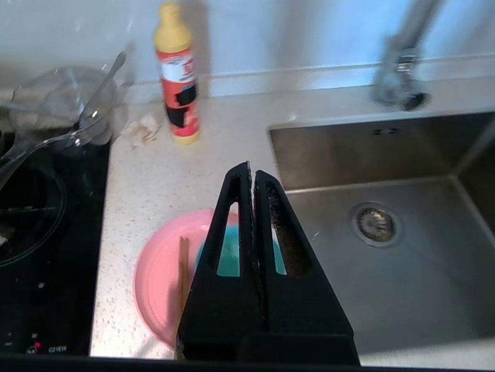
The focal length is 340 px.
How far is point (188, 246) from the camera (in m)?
0.497
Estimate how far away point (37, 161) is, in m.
0.628
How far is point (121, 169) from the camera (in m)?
0.616
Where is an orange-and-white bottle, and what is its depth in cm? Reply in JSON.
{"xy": [172, 37], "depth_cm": 45.9}
